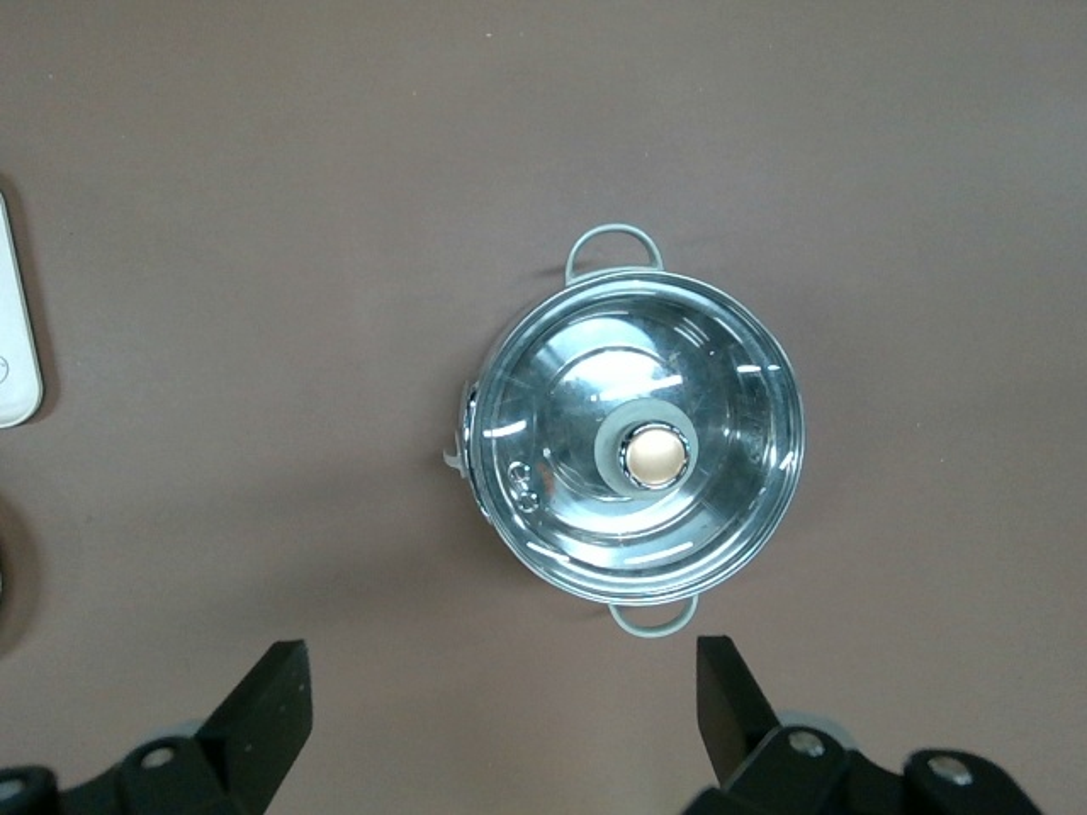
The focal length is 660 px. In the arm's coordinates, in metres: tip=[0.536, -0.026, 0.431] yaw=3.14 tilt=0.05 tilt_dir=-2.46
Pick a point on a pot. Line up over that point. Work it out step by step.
Pot: at (634, 455)
Going straight down, the gripper lands at: (513, 447)
Gap right in the image ≈ 0.078 m
Gap up in the image ≈ 0.008 m
Image right, in the arm's axes = (cos(yaw), sin(yaw)) = (cos(3.14), sin(3.14)) = (-1.000, 0.002)
Image up, in the arm's axes = (-sin(yaw), cos(yaw)) = (-0.002, -1.000)
Move = gap right * image right + gap up * image up = 0.078 * (-1.000, 0.002) + 0.008 * (-0.002, -1.000) = (-0.078, -0.008) m
Target = tip + move = (0.536, -0.026) + (-0.078, -0.008) = (0.458, -0.034) m
Distance to move = sqrt((-0.078)^2 + (-0.008)^2) = 0.078 m
Lined up before the move (within 0.02 m)? 0.078 >= 0.02, so no
